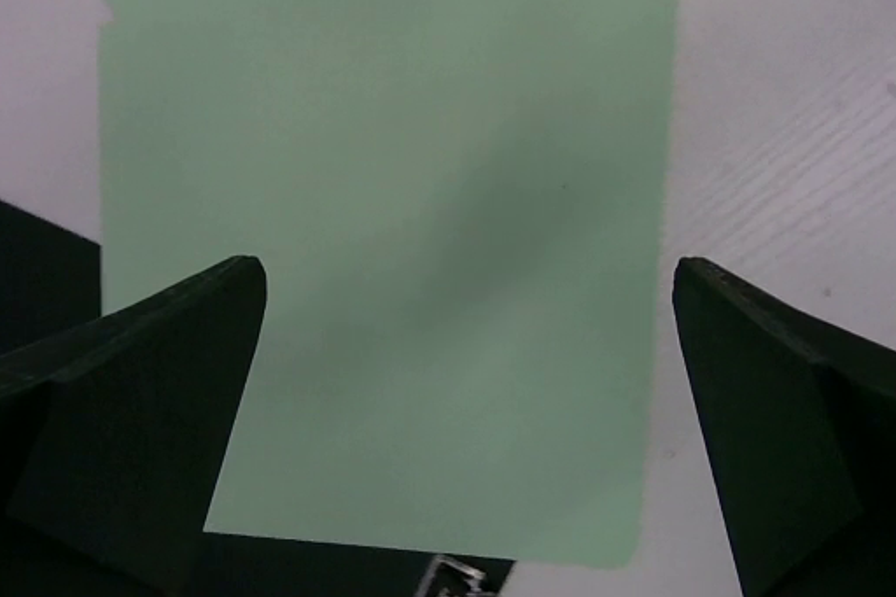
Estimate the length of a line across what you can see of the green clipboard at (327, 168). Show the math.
Physical size ~ 21.9 cm
Opposite edges: (102, 168), (664, 168)
Size in pixels = 664 - 102 = 562 px
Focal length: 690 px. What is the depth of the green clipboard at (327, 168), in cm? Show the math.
Distance = focal length * physical size / size in pixels = 690 * 21.9 / 562 = 26.9 cm
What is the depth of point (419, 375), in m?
0.268
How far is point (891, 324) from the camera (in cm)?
25.3
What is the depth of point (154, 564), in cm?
10.4
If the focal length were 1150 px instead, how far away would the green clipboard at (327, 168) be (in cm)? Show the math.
Distance = focal length * physical size / size in pixels = 1150 * 21.9 / 562 = 44.8 cm
